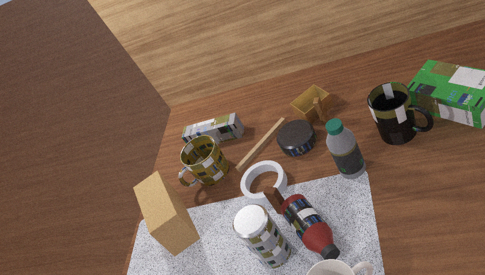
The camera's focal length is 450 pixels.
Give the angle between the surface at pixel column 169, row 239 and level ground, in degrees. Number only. 90
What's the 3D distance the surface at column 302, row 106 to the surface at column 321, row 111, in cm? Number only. 9.6
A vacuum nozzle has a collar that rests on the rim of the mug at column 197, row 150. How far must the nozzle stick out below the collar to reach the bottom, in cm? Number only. 7.5
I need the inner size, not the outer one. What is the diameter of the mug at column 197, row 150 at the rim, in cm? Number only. 8.4
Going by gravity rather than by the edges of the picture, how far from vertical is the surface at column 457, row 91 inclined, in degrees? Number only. 90
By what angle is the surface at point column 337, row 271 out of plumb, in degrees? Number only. 2
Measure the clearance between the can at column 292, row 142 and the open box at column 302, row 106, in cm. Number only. 1.0
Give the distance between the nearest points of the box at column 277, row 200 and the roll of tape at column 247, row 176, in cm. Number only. 2.4
